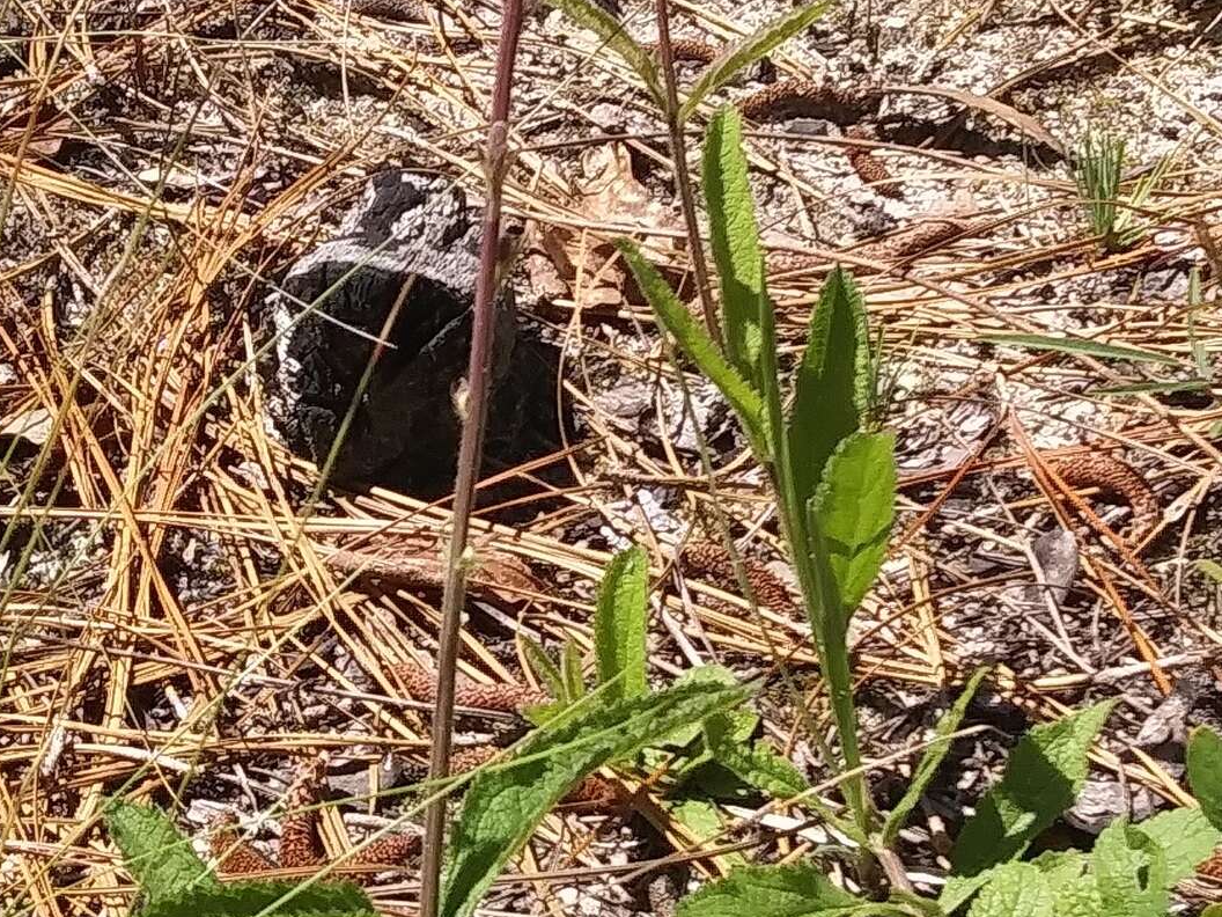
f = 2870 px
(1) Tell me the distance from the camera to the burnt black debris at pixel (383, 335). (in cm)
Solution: Somewhere near 79.0 cm.
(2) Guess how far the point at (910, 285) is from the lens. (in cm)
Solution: The depth is 86.1 cm.
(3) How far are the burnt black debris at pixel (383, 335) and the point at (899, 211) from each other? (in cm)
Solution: Roughly 19.6 cm.
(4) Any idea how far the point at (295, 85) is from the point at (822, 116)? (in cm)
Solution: I'd say 17.2 cm.
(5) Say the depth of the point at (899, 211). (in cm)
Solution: The point at (899, 211) sits about 89.4 cm away.
